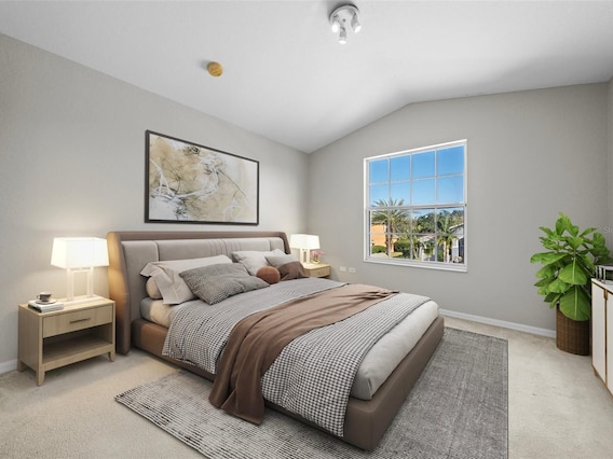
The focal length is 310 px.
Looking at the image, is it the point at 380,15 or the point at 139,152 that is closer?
the point at 380,15

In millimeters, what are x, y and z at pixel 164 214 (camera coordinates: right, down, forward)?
(-1609, -165, 3408)

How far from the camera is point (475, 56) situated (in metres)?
3.14

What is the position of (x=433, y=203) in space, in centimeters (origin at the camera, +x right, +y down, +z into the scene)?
(180, -38, 445)

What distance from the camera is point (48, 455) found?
1539 millimetres

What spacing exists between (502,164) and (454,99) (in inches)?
42.3

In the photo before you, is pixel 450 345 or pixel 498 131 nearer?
pixel 450 345

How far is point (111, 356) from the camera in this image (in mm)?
2585

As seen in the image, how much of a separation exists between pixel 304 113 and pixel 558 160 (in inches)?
121

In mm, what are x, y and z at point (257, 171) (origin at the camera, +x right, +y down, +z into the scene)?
(-746, -865, 4571)

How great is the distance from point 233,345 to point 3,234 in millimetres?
2045

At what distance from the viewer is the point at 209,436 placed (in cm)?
170

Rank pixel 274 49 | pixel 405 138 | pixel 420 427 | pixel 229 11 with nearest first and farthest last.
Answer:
pixel 420 427, pixel 229 11, pixel 274 49, pixel 405 138

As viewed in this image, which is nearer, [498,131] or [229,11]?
[229,11]

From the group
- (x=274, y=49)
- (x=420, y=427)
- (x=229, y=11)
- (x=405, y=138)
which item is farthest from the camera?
(x=405, y=138)

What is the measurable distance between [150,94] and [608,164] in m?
4.86

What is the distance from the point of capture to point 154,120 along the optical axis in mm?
3295

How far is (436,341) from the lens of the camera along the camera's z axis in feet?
9.57

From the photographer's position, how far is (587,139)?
3367 millimetres

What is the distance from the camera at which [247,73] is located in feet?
10.7

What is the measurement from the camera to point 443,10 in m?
2.54

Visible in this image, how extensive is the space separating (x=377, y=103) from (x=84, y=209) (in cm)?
378

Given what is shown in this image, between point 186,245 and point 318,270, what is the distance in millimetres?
2163
